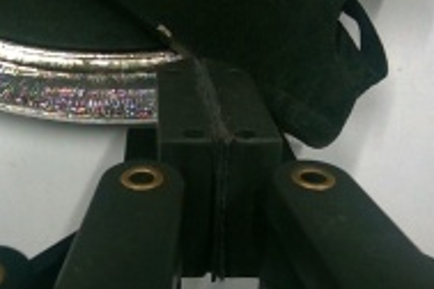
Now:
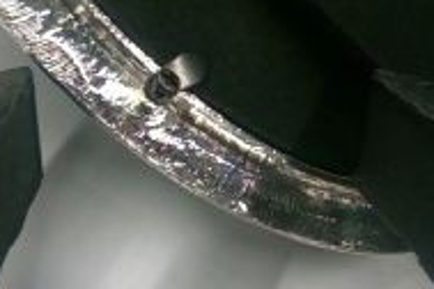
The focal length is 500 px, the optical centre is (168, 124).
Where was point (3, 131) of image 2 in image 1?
on the gripper
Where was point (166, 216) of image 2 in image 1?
out of view
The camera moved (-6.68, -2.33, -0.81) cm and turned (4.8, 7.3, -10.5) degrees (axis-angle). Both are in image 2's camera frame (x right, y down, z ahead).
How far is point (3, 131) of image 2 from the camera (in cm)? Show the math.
Match in image 1: it moves with the camera, so can't triangulate
Depth: about 7.6 cm
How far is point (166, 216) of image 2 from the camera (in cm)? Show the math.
Match in image 1: out of view, so can't triangulate
Depth: about 11.5 cm
